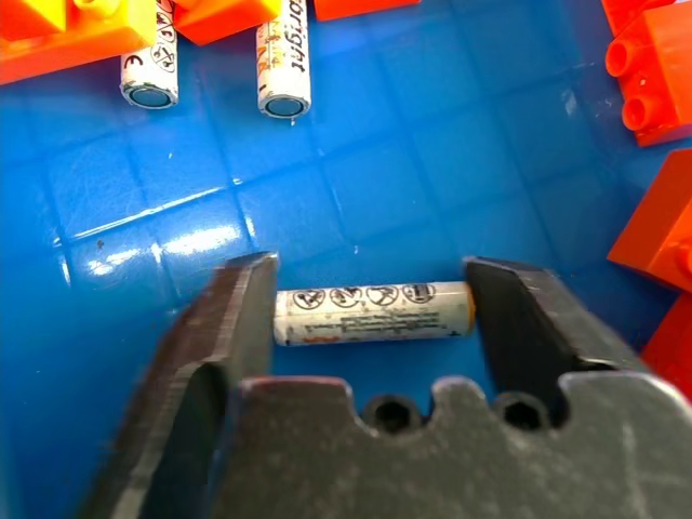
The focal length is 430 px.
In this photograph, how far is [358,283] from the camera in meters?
0.11

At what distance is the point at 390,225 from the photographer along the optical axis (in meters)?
0.11

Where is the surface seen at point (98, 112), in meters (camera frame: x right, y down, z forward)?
(-0.067, -0.040, 0.117)

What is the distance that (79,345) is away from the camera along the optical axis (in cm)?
10.7

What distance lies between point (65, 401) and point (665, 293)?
0.515 feet

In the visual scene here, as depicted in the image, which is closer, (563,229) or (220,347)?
(220,347)

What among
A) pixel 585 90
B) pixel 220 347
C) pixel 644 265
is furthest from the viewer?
pixel 585 90

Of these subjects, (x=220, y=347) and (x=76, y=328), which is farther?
(x=76, y=328)

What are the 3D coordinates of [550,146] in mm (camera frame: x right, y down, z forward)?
(58, -31, 116)

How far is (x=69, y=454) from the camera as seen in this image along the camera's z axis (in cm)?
10.3

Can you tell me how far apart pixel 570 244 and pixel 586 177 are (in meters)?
0.02

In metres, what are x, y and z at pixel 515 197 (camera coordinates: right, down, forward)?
(0.047, -0.017, 0.115)

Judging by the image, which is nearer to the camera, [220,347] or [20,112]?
[220,347]

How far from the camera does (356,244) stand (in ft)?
0.37

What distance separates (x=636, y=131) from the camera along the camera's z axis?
115 millimetres

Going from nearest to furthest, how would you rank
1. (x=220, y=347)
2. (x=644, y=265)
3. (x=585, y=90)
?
(x=220, y=347) → (x=644, y=265) → (x=585, y=90)

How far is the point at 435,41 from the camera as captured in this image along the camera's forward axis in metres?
0.12

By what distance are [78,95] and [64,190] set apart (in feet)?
0.09

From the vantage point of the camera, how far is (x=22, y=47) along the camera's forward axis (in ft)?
0.33

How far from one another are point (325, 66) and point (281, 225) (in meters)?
0.05

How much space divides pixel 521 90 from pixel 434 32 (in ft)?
0.10

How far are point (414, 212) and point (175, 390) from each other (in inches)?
2.99

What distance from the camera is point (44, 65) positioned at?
0.344 ft
